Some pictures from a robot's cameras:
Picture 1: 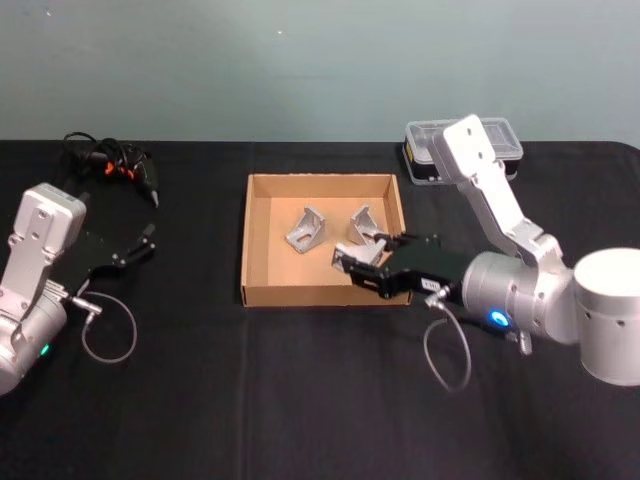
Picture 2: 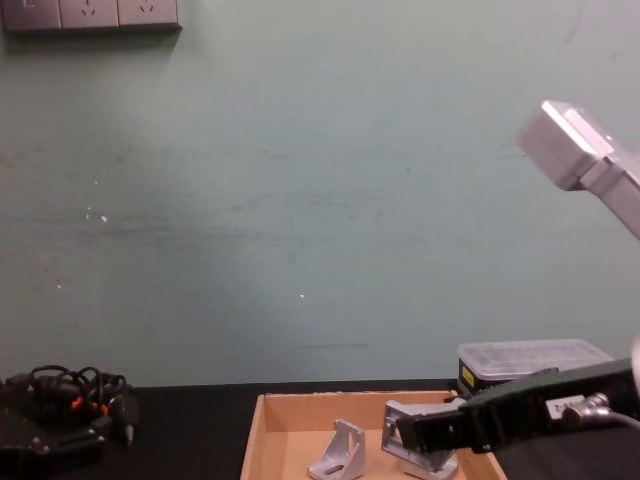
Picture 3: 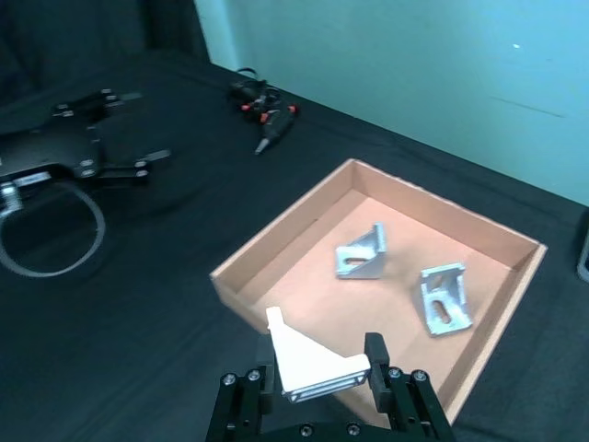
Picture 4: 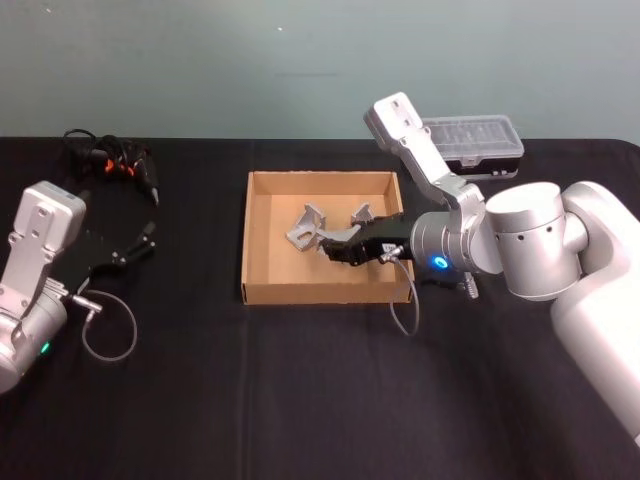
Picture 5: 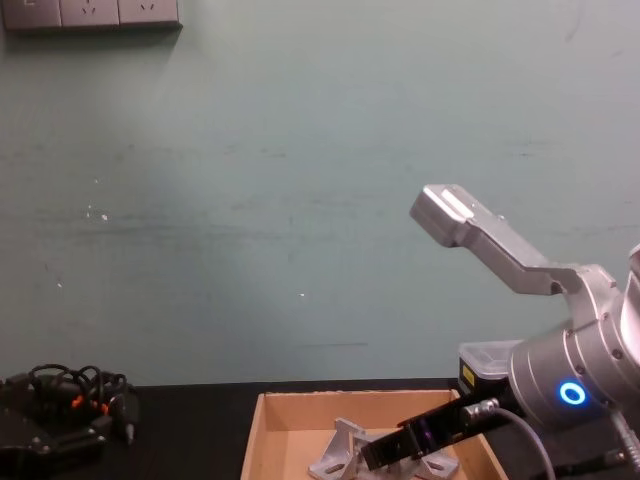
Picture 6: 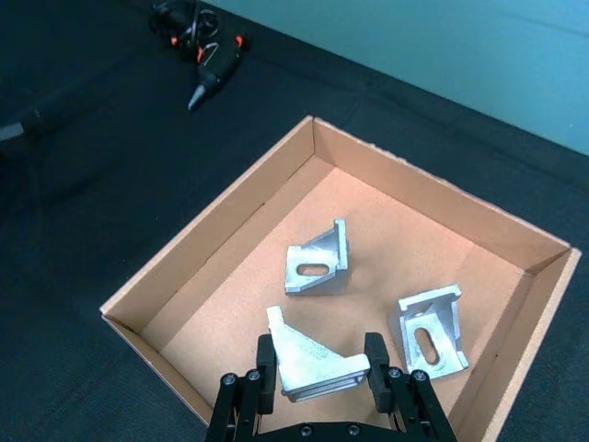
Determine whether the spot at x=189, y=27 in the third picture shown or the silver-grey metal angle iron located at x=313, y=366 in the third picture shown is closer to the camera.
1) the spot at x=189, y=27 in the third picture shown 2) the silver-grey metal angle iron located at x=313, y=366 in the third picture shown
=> 2
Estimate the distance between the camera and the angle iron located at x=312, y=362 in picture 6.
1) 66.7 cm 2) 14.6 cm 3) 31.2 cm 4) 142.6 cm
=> 2
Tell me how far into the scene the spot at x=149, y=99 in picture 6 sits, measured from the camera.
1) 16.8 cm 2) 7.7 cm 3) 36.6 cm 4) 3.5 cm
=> 3
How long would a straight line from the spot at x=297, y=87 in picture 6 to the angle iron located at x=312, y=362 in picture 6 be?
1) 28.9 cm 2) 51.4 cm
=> 1
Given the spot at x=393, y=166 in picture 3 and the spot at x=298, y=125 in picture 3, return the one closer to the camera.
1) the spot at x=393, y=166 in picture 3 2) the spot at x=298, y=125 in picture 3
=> 1
